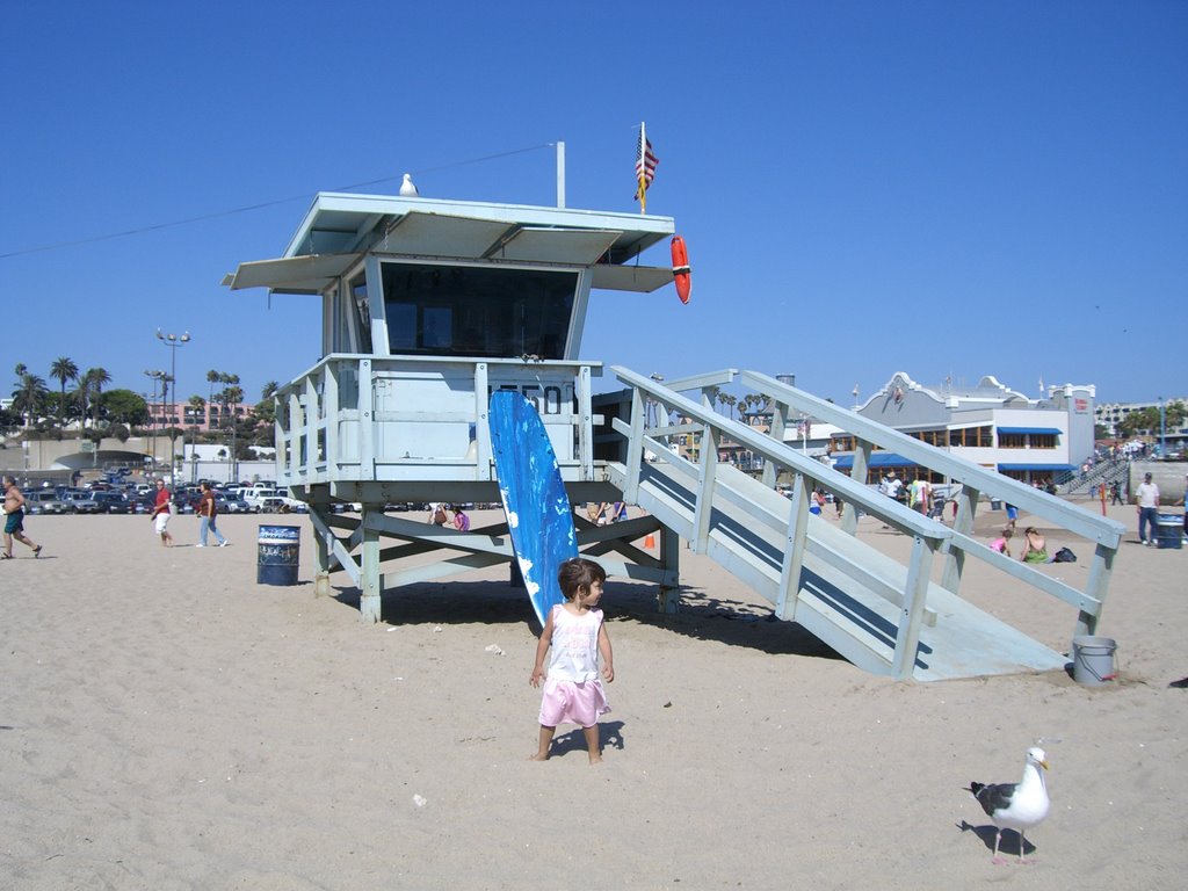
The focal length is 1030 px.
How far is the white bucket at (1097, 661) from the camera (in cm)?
682.8
